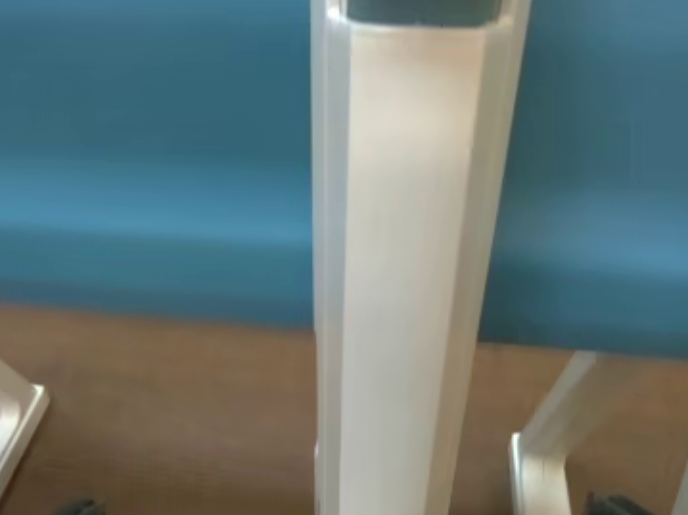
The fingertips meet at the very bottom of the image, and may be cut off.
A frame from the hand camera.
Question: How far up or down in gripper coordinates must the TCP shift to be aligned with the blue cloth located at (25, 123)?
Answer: 5.0 cm up

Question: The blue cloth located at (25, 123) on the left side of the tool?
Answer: yes

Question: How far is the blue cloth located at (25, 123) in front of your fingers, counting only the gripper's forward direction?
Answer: approximately 4.5 cm

